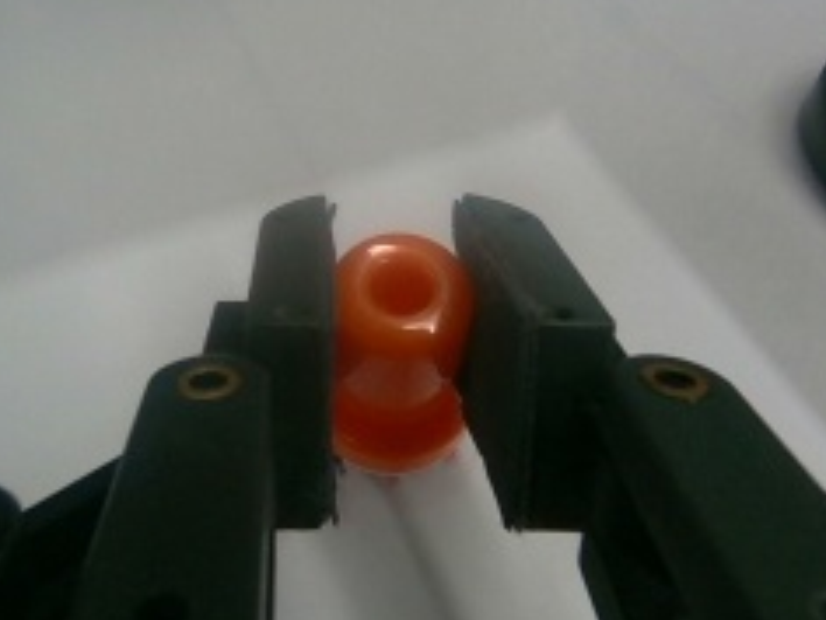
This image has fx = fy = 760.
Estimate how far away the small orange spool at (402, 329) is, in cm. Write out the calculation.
Physical span ≈ 3.0 cm
Opposite edges: (399, 471), (405, 237)
Span in pixels = √((405 - 399)² + (471 - 237)²) = 234 px
Distance from the camera = focal length · physical span / span in pixels = 760 · 3.0 / 234 = 9.7 cm
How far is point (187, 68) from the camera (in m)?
0.178
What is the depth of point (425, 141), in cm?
16.4
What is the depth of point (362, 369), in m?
0.089
